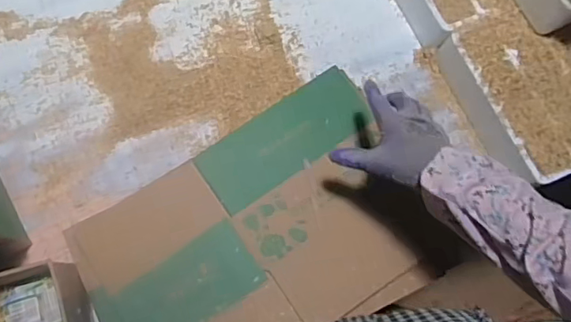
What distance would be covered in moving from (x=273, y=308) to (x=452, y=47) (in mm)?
443

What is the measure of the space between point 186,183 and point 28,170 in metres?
0.25

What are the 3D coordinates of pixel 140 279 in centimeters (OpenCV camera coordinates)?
(-19.1, 15.4, 66.5)

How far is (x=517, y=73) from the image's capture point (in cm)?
77.2

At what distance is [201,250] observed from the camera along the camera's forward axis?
672mm

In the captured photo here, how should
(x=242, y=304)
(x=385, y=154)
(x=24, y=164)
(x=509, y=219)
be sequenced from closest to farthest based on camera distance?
1. (x=509, y=219)
2. (x=385, y=154)
3. (x=242, y=304)
4. (x=24, y=164)

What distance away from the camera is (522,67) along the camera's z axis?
0.78 m

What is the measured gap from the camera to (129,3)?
805 mm

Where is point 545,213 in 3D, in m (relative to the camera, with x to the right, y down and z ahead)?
(0.217, 0.045, 0.482)

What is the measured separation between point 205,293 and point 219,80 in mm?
319

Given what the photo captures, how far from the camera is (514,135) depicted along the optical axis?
747 mm

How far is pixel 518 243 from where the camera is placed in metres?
0.49

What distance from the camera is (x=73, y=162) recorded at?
74.1 centimetres

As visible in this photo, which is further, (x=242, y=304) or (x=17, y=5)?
(x=17, y=5)

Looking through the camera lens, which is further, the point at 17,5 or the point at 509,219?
the point at 17,5

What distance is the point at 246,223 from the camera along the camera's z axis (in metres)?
0.68

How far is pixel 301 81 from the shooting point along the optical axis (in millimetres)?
811

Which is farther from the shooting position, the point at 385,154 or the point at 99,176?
the point at 99,176

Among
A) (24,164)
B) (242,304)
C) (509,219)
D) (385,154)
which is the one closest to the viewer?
(509,219)

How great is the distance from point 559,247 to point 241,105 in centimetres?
45.9

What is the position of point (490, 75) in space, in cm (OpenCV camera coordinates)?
(27.4, -11.7, 76.6)

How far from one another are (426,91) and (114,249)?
19.92 inches

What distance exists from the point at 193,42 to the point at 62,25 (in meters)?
0.21
